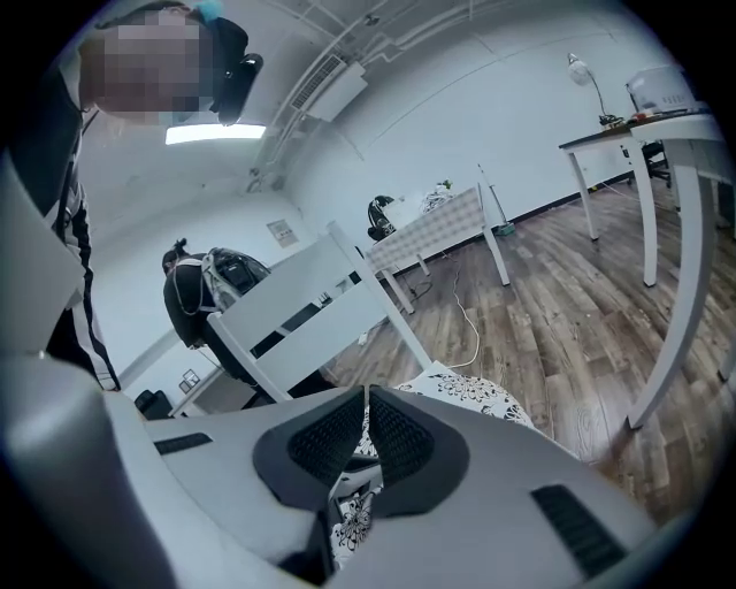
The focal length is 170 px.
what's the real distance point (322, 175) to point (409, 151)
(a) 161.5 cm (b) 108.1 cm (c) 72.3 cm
(a)
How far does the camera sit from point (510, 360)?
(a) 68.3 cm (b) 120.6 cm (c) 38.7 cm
(a)
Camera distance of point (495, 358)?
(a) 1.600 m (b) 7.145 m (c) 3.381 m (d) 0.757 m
(d)
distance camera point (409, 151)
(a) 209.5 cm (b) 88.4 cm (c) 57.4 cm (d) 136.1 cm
(a)
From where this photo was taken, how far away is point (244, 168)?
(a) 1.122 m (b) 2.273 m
(b)
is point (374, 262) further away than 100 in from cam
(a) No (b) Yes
(a)
